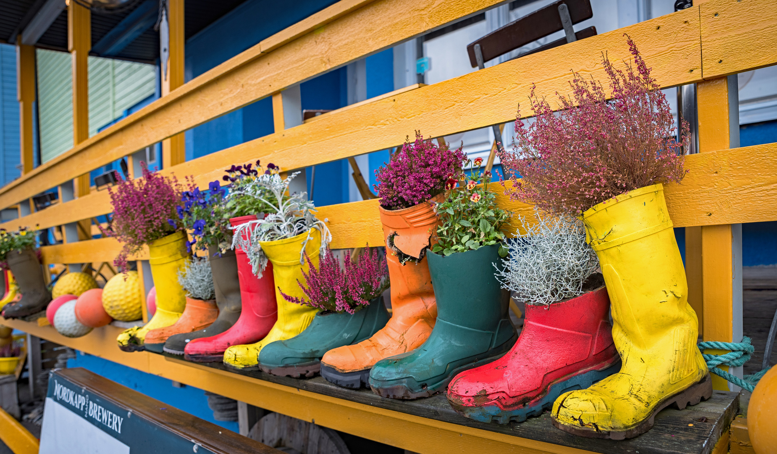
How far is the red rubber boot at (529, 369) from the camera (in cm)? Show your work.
Edge pixels: (447, 396), (609, 307)
Physical span ≈ 39.1 cm
Span in the image = sqrt((609 - 447)^2 + (396 - 307)^2) = 185 px
Focal length ≈ 490 px
Distance = focal length * physical span / span in the image = 490 * 39.1 / 185 = 103.6 cm
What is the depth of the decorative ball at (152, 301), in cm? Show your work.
Edge pixels: (152, 286), (153, 316)
Physical span ≈ 16.0 cm
Span in the image = sqrt((153 - 152)^2 + (316 - 286)^2) = 30 px
Distance = focal length * physical span / span in the image = 490 * 16.0 / 30 = 261.3 cm
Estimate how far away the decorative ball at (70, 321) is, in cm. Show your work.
Edge pixels: (64, 303), (83, 336)
Physical span ≈ 24.9 cm
Span in the image = sqrt((83 - 64)^2 + (336 - 303)^2) = 38 px
Distance = focal length * physical span / span in the image = 490 * 24.9 / 38 = 321.1 cm
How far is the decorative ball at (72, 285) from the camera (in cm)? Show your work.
Edge pixels: (52, 290), (98, 286)
Physical span ≈ 34.4 cm
Span in the image = sqrt((98 - 52)^2 + (290 - 286)^2) = 46 px
Distance = focal length * physical span / span in the image = 490 * 34.4 / 46 = 366.4 cm
